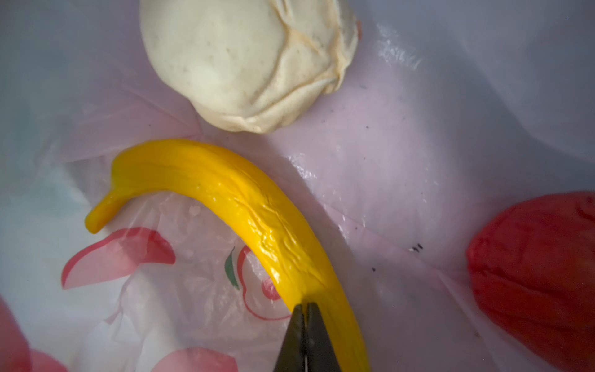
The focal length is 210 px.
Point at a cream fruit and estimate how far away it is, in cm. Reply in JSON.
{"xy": [245, 61], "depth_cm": 6.7}
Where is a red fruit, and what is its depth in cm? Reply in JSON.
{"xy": [541, 273], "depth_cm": 7.9}
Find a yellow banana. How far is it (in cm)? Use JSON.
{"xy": [225, 193], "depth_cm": 10.2}
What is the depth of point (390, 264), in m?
0.12
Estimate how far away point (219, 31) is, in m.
0.06
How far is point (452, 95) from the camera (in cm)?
11.6
